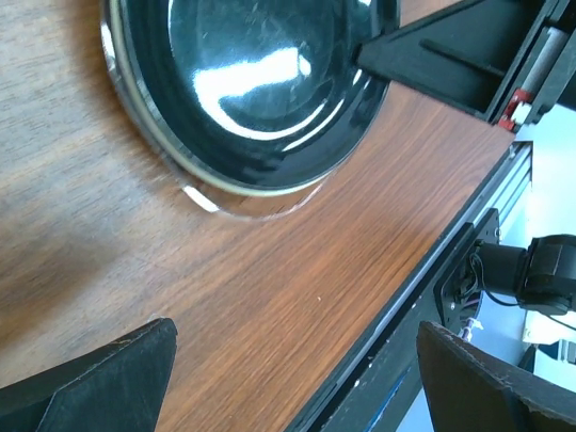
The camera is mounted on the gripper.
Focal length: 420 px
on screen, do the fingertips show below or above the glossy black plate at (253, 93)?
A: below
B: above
A

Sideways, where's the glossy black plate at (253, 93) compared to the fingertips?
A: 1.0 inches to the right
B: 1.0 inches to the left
B

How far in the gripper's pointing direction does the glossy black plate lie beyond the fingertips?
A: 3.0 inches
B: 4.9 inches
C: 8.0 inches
B

